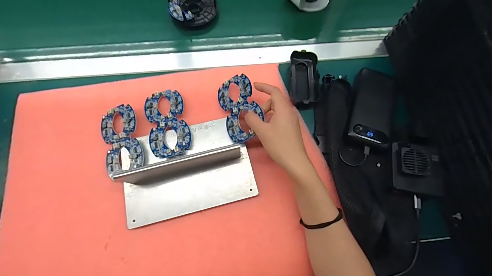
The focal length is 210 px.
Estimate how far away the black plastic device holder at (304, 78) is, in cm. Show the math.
Opposite edges: (303, 50), (303, 105)
Physical size ≈ 10.6 cm
Apparent size = 105 - 50 = 55 px
Distance from the camera = focal length · physical size / apparent size = 210 · 10.6 / 55 = 40.5 cm
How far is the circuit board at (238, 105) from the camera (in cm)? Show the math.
Opposite edges: (227, 80), (252, 137)
Physical size ≈ 10.6 cm
Apparent size = √((252 - 227)² + (137 - 80)²) = 62 px
Distance from the camera = focal length · physical size / apparent size = 210 · 10.6 / 62 = 35.9 cm
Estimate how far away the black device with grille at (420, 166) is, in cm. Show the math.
Opposite edges: (418, 144), (418, 193)
Physical size ≈ 7.6 cm
Apparent size = 193 - 144 = 49 px
Distance from the camera = focal length · physical size / apparent size = 210 · 7.6 / 49 = 32.6 cm
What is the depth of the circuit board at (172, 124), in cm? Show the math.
Opposite edges: (159, 91), (173, 157)
Physical size ≈ 11.4 cm
Apparent size = √((173 - 159)² + (157 - 91)²) = 67 px
Distance from the camera = focal length · physical size / apparent size = 210 · 11.4 / 67 = 35.7 cm
